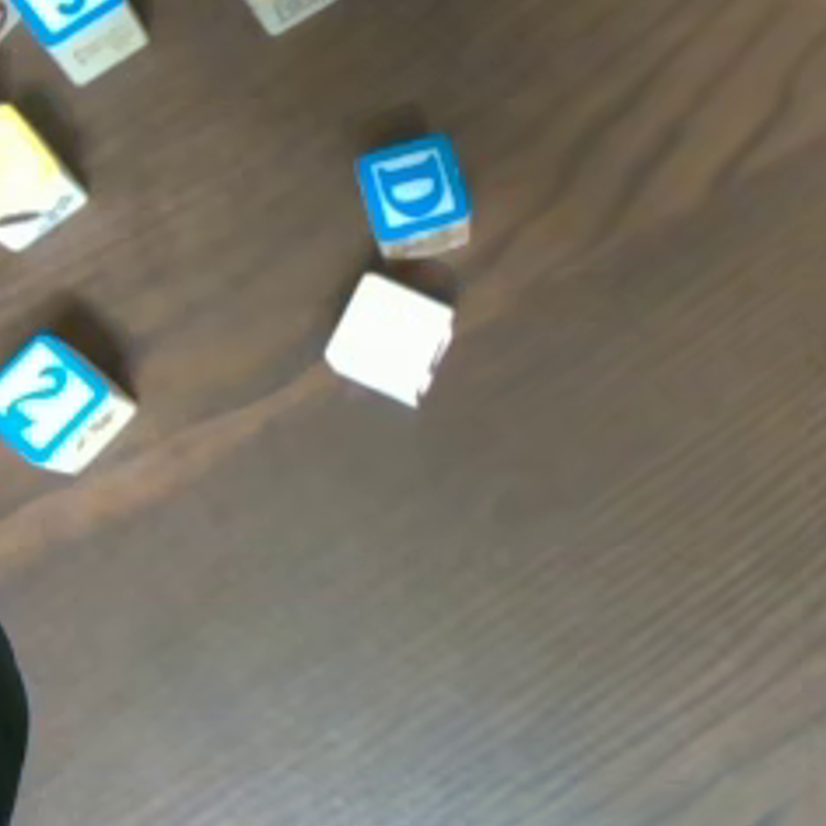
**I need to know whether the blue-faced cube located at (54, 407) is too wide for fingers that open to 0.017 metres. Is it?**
yes

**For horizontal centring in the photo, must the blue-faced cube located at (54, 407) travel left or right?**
right

